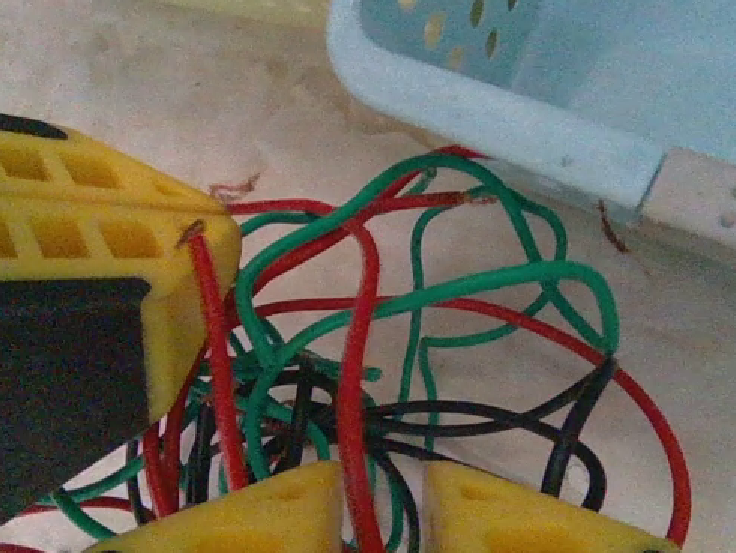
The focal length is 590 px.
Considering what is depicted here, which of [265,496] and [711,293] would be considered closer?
[265,496]

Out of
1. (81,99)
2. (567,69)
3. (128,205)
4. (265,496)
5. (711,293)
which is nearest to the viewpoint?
(265,496)

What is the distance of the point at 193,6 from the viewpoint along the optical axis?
236mm

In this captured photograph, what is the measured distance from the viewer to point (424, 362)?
0.581 feet

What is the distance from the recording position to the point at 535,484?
0.528 feet

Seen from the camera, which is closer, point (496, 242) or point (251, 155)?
point (496, 242)

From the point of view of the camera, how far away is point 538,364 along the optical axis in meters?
0.166

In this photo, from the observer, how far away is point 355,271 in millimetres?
192

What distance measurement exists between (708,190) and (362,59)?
2.37 inches

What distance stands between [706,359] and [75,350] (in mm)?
145

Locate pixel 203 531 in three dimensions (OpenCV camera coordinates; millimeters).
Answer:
(-19, 30, 70)

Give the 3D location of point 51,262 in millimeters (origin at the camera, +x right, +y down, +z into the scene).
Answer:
(-47, -2, 89)

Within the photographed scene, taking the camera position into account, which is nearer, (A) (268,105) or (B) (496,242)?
(B) (496,242)

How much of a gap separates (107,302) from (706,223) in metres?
0.086

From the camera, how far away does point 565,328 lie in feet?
0.540

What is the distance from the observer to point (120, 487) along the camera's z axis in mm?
211

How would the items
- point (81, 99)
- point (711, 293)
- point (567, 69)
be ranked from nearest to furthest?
point (711, 293) < point (567, 69) < point (81, 99)

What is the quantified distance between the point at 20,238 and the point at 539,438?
0.438 feet

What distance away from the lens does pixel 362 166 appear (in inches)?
7.82

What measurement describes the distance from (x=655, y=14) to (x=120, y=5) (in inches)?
8.51

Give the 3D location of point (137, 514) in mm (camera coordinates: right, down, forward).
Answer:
(-73, 75, 188)

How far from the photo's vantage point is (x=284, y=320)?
19.9 centimetres
